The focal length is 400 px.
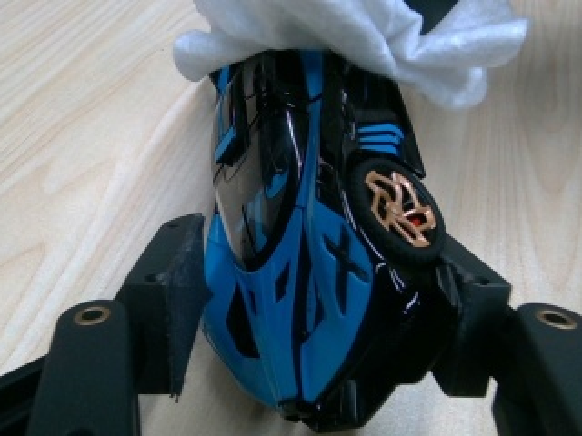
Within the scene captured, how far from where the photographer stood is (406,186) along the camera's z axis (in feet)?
0.239

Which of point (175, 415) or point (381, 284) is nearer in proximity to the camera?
point (381, 284)

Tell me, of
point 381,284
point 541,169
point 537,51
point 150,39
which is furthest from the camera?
point 537,51

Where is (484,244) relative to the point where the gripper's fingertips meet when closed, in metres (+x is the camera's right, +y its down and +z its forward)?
(0.068, 0.003, 0.034)

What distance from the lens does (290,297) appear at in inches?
2.98

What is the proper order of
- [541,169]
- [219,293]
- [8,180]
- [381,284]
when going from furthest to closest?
[541,169] > [8,180] > [219,293] > [381,284]

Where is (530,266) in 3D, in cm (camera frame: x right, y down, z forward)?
(8.3, 1.7, 14.4)

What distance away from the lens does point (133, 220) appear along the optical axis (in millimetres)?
136

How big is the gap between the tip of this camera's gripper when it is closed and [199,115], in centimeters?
8.6

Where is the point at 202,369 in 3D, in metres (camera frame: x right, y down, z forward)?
(-0.026, 0.044, 0.112)

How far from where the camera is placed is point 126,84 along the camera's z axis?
0.175 metres

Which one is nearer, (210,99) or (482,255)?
(482,255)

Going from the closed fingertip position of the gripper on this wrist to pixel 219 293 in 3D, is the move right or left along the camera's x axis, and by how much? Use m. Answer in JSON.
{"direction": "left", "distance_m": 0.018}

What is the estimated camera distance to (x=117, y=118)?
162 millimetres

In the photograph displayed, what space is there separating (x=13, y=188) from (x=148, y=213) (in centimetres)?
5.3

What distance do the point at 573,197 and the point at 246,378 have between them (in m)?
0.152

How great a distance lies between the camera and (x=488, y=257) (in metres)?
0.144

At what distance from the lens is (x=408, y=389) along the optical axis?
11.6 cm

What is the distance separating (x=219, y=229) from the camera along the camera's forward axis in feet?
0.303

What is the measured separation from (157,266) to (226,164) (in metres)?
0.035

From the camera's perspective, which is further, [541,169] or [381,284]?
[541,169]

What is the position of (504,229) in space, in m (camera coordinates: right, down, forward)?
(0.078, 0.004, 0.151)

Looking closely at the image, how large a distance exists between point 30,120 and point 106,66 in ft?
0.147

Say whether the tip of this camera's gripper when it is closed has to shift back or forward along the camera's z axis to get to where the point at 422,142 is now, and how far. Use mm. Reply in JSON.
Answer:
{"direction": "forward", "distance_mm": 59}

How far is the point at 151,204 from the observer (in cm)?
14.1

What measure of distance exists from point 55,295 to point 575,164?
0.207 m

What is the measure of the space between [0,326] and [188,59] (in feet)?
0.324
